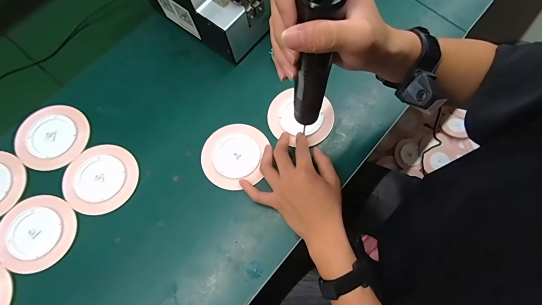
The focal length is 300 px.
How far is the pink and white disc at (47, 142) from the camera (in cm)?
44.6
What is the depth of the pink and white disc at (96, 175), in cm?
43.3
